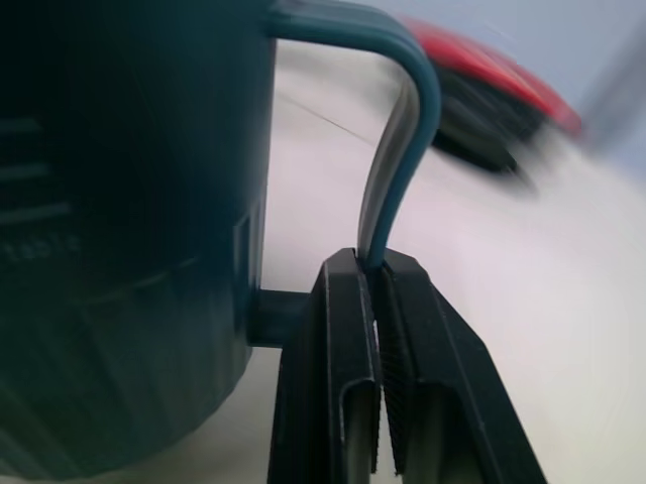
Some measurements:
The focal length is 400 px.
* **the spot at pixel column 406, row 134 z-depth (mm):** 66
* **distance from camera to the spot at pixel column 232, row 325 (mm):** 83
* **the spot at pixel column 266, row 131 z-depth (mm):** 70
